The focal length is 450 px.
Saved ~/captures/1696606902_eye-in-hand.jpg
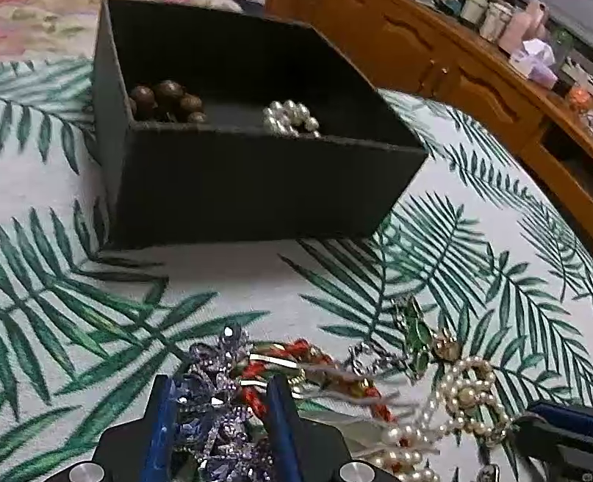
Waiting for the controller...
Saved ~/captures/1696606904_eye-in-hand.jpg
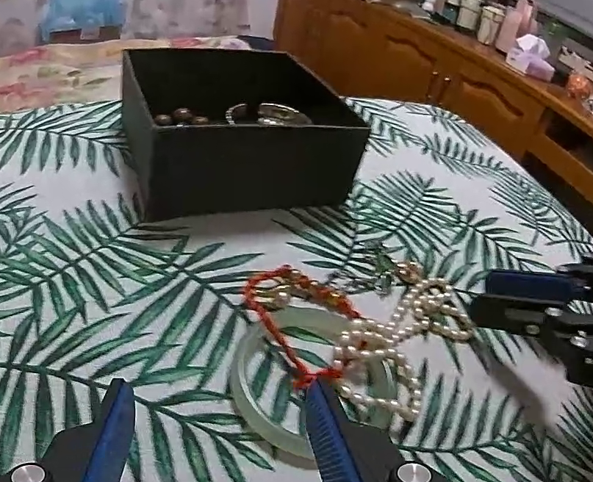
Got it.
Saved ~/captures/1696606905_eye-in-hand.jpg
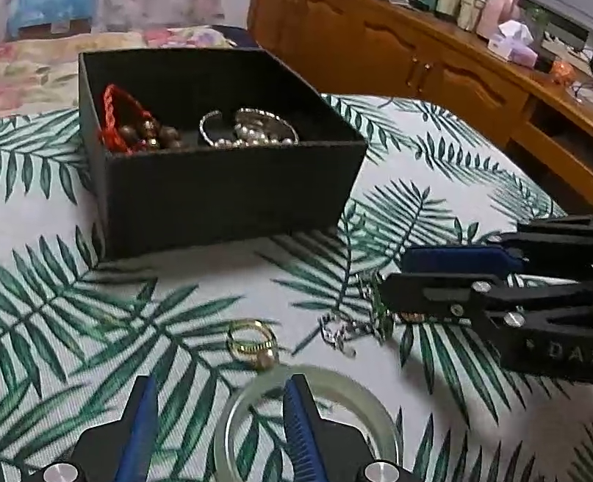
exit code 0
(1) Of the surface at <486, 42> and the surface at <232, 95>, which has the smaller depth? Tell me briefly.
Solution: Looks like the surface at <232, 95>.
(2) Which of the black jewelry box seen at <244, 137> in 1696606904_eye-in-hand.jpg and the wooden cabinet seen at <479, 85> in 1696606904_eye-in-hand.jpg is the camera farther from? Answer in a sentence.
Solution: The wooden cabinet is further.
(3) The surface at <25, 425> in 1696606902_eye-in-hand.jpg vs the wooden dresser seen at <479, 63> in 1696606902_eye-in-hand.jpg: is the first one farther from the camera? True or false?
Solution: false
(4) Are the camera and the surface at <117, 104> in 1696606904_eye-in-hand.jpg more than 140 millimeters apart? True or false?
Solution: true
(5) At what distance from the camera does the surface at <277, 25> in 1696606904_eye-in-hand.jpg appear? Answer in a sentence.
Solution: That's 2200 millimeters.
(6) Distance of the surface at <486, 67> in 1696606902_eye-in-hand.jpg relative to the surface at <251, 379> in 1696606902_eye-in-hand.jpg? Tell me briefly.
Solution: Around 1374 millimeters, point to point.
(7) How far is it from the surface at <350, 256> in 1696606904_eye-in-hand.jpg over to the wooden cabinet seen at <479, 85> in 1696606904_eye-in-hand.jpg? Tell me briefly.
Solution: Estimated: 1300 millimeters.
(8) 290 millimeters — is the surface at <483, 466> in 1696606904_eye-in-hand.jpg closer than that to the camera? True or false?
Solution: true
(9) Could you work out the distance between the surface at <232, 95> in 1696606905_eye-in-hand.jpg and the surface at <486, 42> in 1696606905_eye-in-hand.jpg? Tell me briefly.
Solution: About 1472 millimeters, straight-line.
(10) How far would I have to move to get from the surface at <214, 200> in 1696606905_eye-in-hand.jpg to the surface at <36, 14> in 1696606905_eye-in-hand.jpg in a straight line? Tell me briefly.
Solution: Straight line: 1894 millimeters.
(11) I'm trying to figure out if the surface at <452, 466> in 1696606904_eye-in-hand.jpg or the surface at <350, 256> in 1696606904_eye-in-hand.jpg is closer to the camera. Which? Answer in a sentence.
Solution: The closer one is the surface at <452, 466> in 1696606904_eye-in-hand.jpg.
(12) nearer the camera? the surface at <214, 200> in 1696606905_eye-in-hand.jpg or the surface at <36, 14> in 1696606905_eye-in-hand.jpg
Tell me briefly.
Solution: Looks like the surface at <214, 200> in 1696606905_eye-in-hand.jpg.
